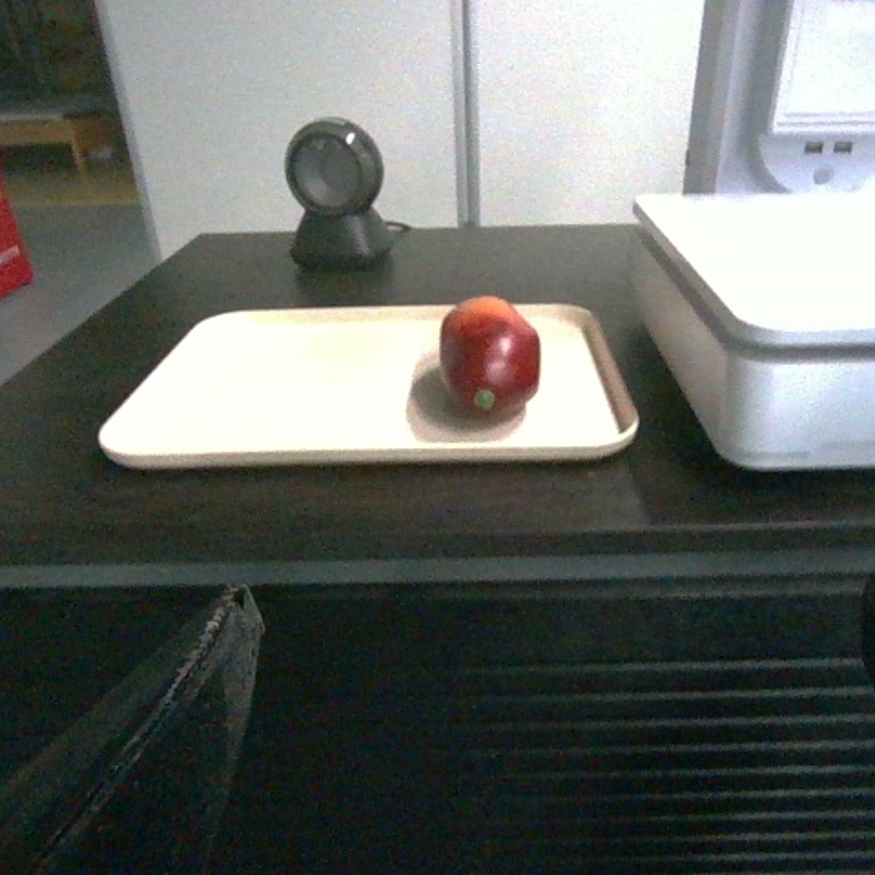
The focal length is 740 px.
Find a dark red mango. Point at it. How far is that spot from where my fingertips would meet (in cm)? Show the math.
Where the fingertips would meet: pixel (554, 619), depth: about 10.0 cm
Dark red mango: pixel (489, 356), depth: about 40.5 cm
Ahead = object depth - fingertip depth = 40.5 - 10.0 = 30.5 cm
Right of the fingertips: about -0.9 cm
Down from the fingertips: about -7.6 cm
Distance = sqrt(ahead^2 + right^2 + down^2) = sqrt(30.5^2 + (-0.9)^2 + (-7.6)^2) = 31.4 cm
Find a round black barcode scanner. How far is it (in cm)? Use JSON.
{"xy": [339, 192], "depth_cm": 70.1}
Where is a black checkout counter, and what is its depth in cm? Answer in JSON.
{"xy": [164, 502], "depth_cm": 37.3}
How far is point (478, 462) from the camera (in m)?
0.398
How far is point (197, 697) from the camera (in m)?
0.082
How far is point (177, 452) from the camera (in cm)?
39.4
